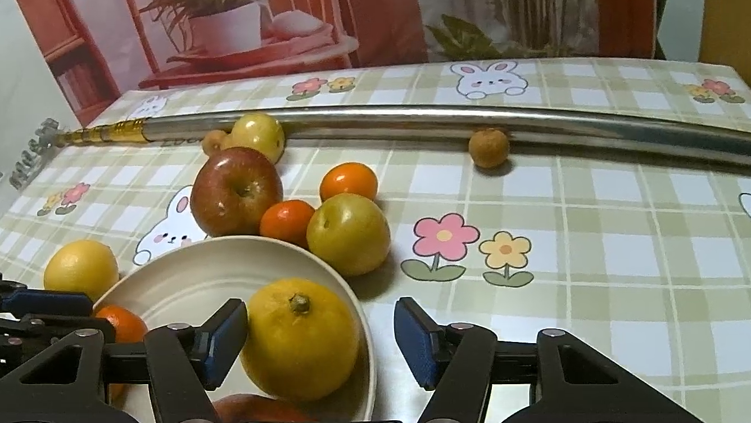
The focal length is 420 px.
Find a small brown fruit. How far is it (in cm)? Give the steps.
Position in the image: (488, 146)
Endpoints: (489, 128), (489, 169)
Apparent size = 169 - 128 = 41 px
True size: about 2.9 cm
Distance from the camera = focal length * true size / apparent size = 420 * 2.9 / 41 = 29.7 cm
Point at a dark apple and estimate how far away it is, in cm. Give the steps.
Position in the image: (238, 184)
Endpoints: (206, 232), (263, 154)
Apparent size = sqrt((263 - 206)^2 + (232 - 154)^2) = 97 px
True size: about 6.6 cm
Distance from the camera = focal length * true size / apparent size = 420 * 6.6 / 97 = 28.6 cm
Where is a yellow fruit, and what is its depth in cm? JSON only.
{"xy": [85, 265], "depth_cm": 26.3}
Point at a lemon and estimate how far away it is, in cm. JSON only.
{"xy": [301, 349], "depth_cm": 16.0}
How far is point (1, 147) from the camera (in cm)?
120.3
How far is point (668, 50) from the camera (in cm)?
69.2
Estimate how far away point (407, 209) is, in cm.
28.5
